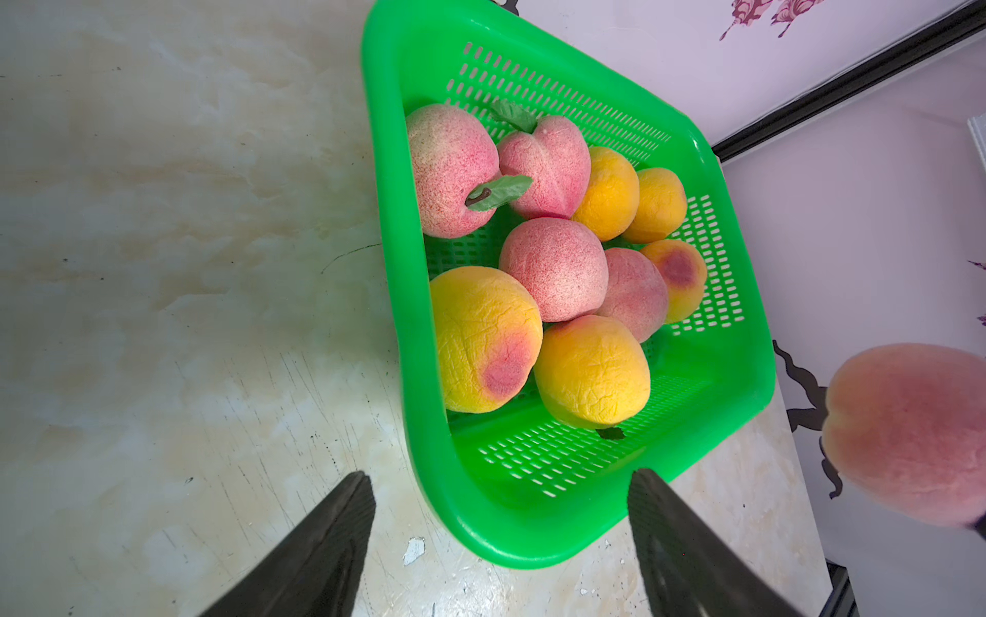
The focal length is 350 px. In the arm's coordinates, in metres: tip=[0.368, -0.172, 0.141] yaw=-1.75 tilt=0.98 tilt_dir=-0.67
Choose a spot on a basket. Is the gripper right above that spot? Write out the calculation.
Basket: pixel (525, 481)
Where the gripper would land: (449, 482)
Error right in the picture ≈ 0.060 m
Error up in the picture ≈ -0.006 m
Picture right, in the arm's axes = (cos(yaw), sin(yaw)) = (cos(-1.75), sin(-1.75)) = (-0.178, -0.984)
Picture up, in the arm's axes = (-sin(yaw), cos(yaw)) = (0.984, -0.178)
Move = error right * picture right + error up * picture up = 0.060 * (-0.178, -0.984) + (-0.006) * (0.984, -0.178) = (-0.017, -0.058) m
Goal = tip + move = (0.368, -0.172) + (-0.017, -0.058) = (0.351, -0.230) m
Distance to move = sqrt((-0.017)^2 + (-0.058)^2) = 0.060 m
Lined up (within 0.02 m)? 0.060 >= 0.02, so no
